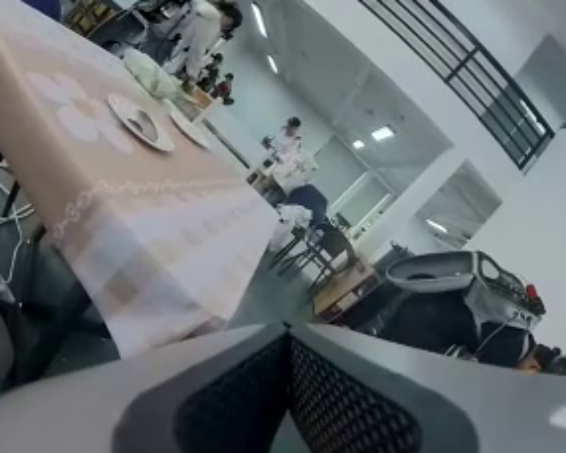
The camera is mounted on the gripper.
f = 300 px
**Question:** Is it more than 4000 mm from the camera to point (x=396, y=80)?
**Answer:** No

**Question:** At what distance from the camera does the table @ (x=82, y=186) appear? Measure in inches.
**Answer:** I'd say 10.3 in.

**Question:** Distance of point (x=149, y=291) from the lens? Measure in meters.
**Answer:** Roughly 0.274 m from the viewpoint.

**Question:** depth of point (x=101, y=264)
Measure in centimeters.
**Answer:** That's 27.2 cm.

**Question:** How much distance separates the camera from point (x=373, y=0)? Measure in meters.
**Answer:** Depth: 2.992 m.

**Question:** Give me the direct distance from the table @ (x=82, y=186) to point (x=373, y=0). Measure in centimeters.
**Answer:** Best guess: 410.1 cm.

